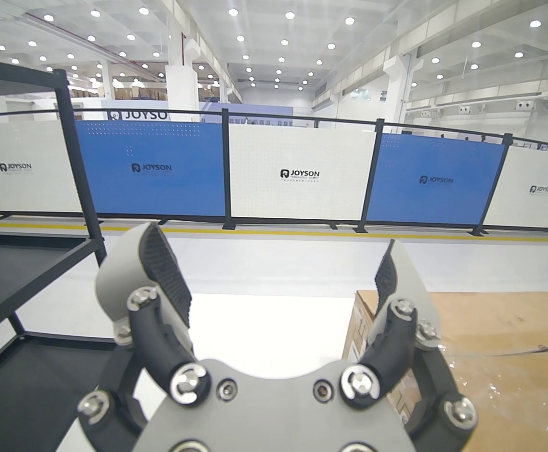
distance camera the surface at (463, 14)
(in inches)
Maybe 146.6 inches.
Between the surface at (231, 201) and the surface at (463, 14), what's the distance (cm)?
I get 551.7 centimetres.
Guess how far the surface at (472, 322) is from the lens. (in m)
Maybe 0.235 metres.
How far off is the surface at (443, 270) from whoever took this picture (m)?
I'd say 1.870 metres.
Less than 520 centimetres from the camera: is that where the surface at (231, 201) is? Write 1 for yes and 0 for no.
1
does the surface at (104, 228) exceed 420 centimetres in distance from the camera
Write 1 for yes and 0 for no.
0
